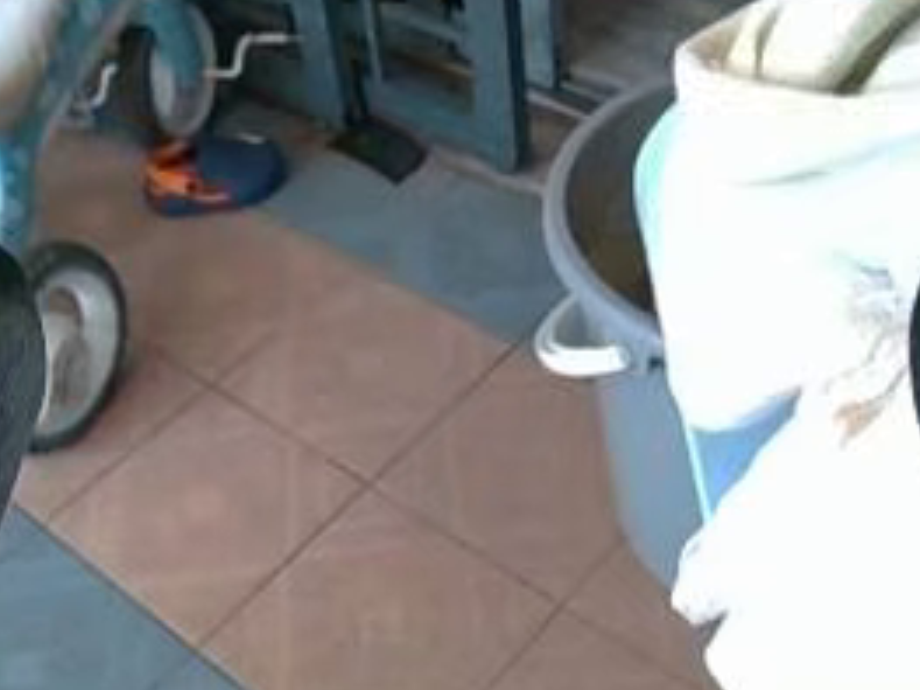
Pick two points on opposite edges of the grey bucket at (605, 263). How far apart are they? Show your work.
True size ≈ 29.6 cm
Edge pixels: (595, 114), (624, 530)
Size in the image = sqrt((624 - 595)^2 + (530 - 114)^2) = 417 px
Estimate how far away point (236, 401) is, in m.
1.155
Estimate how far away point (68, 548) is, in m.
1.078
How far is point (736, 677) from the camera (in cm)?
25.9
